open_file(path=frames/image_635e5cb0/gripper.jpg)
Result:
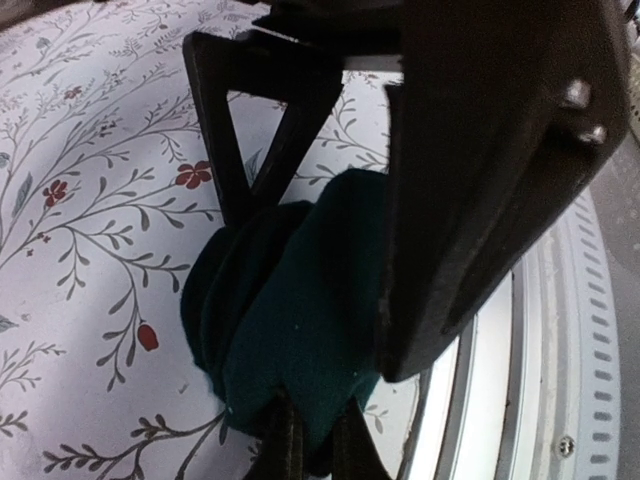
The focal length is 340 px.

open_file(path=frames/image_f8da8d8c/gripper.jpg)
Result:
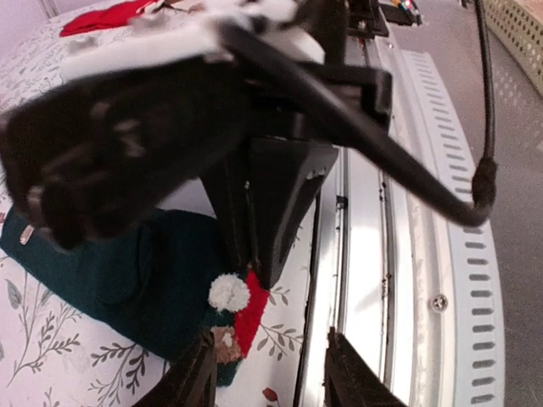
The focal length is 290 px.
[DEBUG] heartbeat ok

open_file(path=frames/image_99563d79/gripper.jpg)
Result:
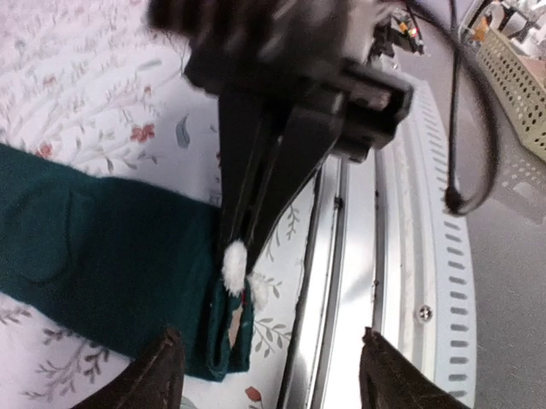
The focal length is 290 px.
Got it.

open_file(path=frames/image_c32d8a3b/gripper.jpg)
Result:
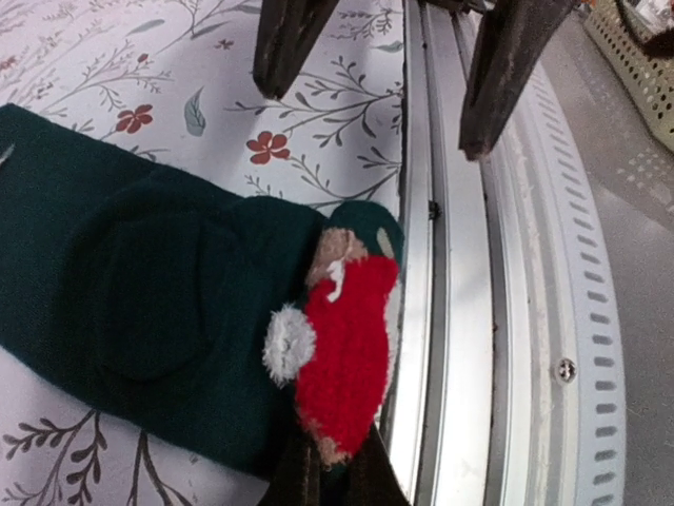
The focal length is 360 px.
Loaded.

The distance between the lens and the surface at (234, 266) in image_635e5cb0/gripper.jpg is 0.114 m.
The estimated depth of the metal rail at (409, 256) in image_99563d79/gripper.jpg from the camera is 0.170 m.
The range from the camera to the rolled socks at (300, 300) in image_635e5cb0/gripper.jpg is 0.088 m.
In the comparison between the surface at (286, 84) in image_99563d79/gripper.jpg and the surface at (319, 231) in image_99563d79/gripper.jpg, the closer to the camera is the surface at (286, 84) in image_99563d79/gripper.jpg.
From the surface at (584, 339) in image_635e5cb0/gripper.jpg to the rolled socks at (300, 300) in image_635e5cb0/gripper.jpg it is 0.159 m.
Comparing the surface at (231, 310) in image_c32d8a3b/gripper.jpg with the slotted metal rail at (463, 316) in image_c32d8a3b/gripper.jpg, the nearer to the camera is the surface at (231, 310) in image_c32d8a3b/gripper.jpg.
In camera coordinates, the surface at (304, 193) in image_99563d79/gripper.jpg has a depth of 0.180 m.
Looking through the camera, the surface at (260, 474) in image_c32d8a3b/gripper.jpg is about 0.085 m away.
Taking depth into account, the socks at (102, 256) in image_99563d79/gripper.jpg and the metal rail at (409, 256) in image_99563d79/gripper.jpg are 0.177 m apart.
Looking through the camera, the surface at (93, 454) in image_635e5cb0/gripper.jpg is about 0.083 m away.
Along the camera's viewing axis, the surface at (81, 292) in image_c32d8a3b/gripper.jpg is 0.089 m out.
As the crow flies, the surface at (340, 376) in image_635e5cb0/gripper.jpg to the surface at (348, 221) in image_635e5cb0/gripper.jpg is 0.044 m.
